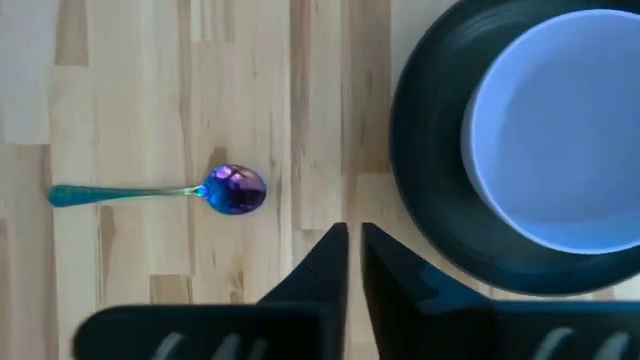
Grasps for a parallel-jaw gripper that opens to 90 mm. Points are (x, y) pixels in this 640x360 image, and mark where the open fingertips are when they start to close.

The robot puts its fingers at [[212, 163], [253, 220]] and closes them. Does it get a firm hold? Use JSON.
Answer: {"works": true}

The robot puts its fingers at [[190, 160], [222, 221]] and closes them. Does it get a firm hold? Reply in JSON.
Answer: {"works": false, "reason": "slips"}

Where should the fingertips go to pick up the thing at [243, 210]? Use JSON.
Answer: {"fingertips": [[208, 149], [259, 231]]}

